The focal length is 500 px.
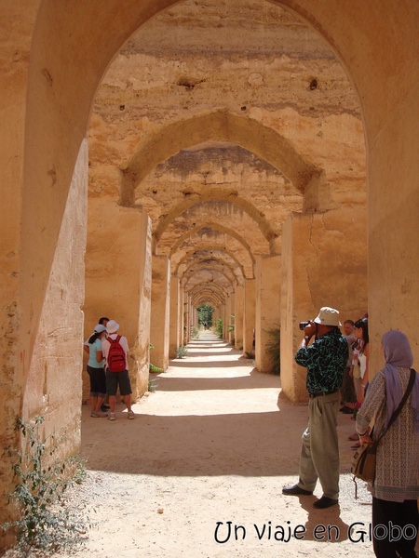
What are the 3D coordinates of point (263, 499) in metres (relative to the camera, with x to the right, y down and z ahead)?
(0.40, 1.67, 3.78)

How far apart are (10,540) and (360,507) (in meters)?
2.37

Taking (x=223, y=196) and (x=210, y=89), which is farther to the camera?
(x=223, y=196)

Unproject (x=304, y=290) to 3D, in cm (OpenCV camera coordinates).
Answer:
(146, 18, 766)

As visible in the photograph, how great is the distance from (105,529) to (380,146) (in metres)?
3.37

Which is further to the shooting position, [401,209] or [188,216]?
[188,216]

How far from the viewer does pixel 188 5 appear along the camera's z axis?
28.2 feet

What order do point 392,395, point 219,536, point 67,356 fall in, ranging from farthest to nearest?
point 67,356
point 219,536
point 392,395

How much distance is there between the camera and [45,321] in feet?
11.2

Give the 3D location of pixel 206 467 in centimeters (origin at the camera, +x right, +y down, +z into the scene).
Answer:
(-3, 175, 465)

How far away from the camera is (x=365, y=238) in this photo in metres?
7.80

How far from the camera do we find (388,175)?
12.0 feet

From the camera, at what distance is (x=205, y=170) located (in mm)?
12188

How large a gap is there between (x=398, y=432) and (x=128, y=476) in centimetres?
266

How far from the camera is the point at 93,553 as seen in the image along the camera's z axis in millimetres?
2857

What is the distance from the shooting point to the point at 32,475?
3002mm

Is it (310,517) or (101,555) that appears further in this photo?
(310,517)

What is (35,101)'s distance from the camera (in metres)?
3.16

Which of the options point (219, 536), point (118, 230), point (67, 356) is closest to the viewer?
point (219, 536)

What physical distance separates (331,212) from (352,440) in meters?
3.66

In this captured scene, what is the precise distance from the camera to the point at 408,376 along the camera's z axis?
2.47 meters

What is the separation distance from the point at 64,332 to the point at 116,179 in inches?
193

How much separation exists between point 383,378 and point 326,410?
1200 millimetres
